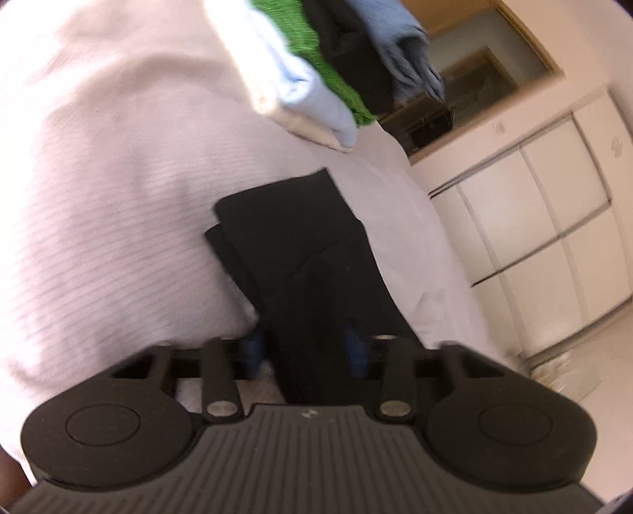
Could you estimate how far the wardrobe near x=554, y=222 is from the camera in m? Answer in JSON.
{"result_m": 1.68}

Is point x=295, y=383 nearer to the point the photo was taken from than point x=400, y=122? Answer in JSON.
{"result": true}

is the camera less than 4.7 m away from point x=465, y=207
Answer in JSON.
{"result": true}

Given point x=193, y=303 and point x=491, y=218, return the one farther from the camera. Answer in JSON.
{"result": "point x=491, y=218"}

